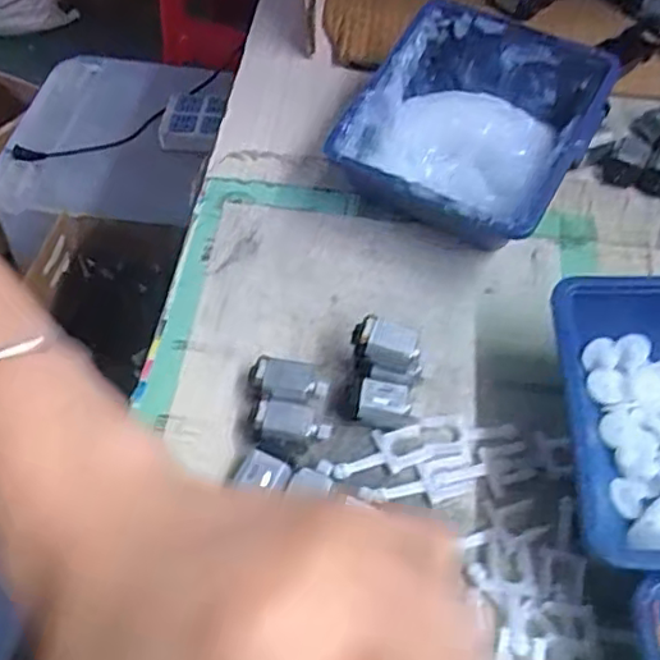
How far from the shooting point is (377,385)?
0.307 meters

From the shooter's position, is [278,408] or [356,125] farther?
[356,125]

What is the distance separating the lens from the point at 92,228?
773 mm

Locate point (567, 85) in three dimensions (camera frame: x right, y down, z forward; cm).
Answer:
(12.8, -13.3, 38.8)

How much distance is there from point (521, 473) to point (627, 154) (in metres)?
0.200

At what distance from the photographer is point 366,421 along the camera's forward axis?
0.304m

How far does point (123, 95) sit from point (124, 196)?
0.199 meters

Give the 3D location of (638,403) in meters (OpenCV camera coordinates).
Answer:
(0.131, 0.031, 0.307)

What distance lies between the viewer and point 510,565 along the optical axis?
278 mm

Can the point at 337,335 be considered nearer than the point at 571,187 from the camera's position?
Yes

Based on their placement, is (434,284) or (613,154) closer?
(434,284)

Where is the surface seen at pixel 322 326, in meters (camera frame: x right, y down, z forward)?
(-0.003, -0.002, 0.342)

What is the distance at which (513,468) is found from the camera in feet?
0.980

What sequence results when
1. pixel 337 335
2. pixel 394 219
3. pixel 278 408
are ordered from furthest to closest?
pixel 394 219
pixel 337 335
pixel 278 408

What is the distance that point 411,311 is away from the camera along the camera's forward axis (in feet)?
1.144

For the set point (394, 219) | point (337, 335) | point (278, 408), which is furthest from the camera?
point (394, 219)

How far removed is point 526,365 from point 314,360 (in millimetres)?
98

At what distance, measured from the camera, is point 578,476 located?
295 mm

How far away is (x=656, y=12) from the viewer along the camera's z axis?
0.483 meters

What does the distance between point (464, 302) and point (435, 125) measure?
0.102 meters

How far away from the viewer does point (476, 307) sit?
13.85 inches

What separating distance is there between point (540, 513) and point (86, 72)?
3.329ft

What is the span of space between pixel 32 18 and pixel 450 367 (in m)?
1.626
